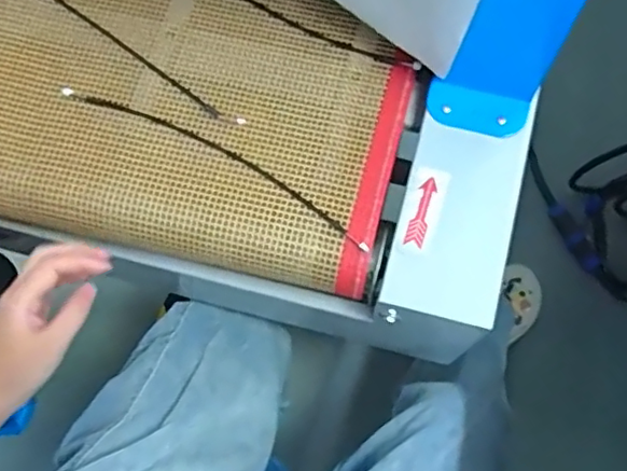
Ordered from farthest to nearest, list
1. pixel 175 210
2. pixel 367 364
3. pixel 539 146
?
pixel 539 146
pixel 367 364
pixel 175 210

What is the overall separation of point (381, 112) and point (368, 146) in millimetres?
32

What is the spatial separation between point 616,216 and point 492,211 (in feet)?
2.223

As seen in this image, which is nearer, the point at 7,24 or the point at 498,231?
the point at 498,231

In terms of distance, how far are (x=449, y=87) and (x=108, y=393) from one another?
1.379ft

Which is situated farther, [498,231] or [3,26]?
[3,26]

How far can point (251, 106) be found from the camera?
0.518 meters

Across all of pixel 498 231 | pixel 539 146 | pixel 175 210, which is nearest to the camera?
pixel 498 231

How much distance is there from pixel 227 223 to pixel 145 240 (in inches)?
2.83

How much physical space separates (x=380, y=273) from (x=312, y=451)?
58.8 cm

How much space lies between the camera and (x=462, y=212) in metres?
0.466

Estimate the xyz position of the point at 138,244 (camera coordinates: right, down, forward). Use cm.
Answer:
(-14.4, 0.7, 51.6)

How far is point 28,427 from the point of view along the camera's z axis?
1.002 meters

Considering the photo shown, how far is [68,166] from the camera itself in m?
0.520

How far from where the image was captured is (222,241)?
497 mm

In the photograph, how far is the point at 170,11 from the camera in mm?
550

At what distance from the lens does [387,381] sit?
94.4 cm

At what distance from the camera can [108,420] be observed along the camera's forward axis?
0.567 metres

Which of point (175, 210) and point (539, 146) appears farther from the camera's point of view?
point (539, 146)

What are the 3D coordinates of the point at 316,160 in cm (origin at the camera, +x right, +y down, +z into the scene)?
(0.2, -6.0, 49.6)

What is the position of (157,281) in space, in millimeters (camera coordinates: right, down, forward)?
(-251, 76, 1010)

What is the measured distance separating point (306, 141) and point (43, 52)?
0.236 meters

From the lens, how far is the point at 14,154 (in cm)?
52.2
